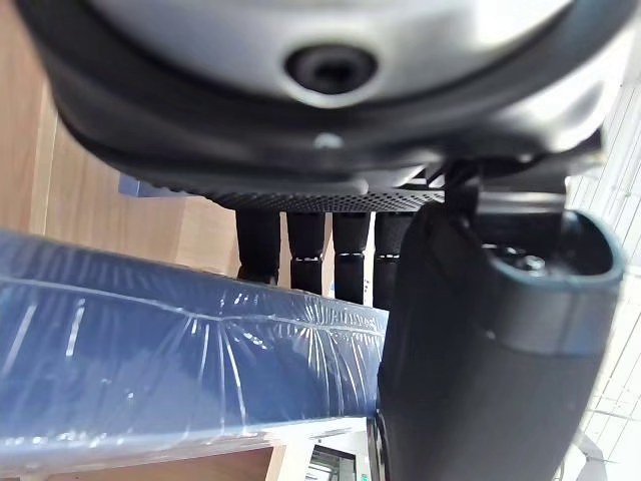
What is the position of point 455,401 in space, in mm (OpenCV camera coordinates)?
(20, 23, 49)

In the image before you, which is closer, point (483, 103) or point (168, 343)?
point (483, 103)

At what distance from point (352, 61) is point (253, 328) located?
0.06 metres

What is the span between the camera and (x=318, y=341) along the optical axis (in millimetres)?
90

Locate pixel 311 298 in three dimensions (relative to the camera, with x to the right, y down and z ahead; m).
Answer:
(-0.007, 0.013, 0.099)

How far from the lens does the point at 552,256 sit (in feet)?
0.15

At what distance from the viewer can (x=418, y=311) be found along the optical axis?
0.06 m

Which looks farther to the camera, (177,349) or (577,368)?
(177,349)

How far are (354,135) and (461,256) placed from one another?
0.083ft

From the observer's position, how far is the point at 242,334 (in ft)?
0.25

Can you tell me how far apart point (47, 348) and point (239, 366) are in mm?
34

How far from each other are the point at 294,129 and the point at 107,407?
56mm

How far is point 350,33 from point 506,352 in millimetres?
47

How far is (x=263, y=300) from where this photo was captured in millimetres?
85

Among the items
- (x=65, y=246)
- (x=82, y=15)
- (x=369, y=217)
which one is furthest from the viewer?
(x=369, y=217)

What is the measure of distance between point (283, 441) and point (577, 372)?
2.86 inches

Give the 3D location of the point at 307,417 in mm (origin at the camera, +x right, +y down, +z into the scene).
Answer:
(-6, 40, 75)

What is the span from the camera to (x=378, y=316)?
0.401ft

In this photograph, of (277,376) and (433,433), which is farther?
(277,376)

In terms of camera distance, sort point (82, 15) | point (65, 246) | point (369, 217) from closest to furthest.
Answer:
1. point (82, 15)
2. point (65, 246)
3. point (369, 217)

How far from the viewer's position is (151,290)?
6.8cm

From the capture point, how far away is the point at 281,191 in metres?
0.06

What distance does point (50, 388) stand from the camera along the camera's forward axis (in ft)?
0.16
